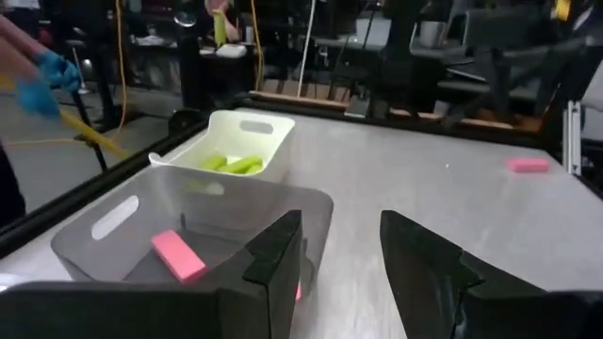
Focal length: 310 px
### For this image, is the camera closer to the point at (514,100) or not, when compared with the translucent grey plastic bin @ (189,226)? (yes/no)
no

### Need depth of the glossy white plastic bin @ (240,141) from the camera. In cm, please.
51.8 centimeters

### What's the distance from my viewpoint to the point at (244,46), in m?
2.316 meters

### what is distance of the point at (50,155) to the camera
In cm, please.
243.5 centimeters

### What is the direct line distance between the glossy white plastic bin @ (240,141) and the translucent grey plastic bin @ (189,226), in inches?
7.8 inches

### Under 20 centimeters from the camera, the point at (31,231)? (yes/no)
no

